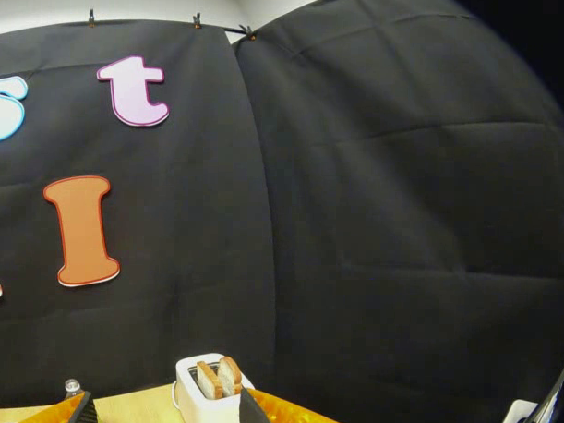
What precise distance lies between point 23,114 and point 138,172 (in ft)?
1.27

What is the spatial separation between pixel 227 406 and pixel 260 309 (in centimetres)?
53.4

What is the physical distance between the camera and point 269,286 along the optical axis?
980mm

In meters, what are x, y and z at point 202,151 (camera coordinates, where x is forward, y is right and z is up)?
(0.854, -0.224, 0.210)

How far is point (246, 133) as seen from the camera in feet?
3.14

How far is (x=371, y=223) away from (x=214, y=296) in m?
0.52

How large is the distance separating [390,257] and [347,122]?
41.2cm

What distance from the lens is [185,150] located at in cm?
82.4

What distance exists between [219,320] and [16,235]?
66.9cm

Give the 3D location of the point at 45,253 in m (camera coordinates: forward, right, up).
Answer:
(0.551, -0.577, -0.101)

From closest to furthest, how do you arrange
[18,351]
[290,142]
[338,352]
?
[18,351]
[338,352]
[290,142]

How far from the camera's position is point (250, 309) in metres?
0.93

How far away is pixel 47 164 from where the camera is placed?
1.871ft

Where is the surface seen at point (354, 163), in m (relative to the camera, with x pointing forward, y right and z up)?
(0.795, 0.210, 0.153)

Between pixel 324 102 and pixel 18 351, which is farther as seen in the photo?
pixel 324 102

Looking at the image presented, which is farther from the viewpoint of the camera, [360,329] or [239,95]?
[239,95]

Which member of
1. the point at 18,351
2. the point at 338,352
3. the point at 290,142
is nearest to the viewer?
the point at 18,351

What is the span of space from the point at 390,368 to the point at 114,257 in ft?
2.80

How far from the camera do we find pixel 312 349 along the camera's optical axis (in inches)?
34.02

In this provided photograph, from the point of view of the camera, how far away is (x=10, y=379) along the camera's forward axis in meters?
0.42

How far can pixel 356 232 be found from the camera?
79.6cm

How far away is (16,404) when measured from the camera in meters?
0.41

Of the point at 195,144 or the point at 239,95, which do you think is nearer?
the point at 195,144
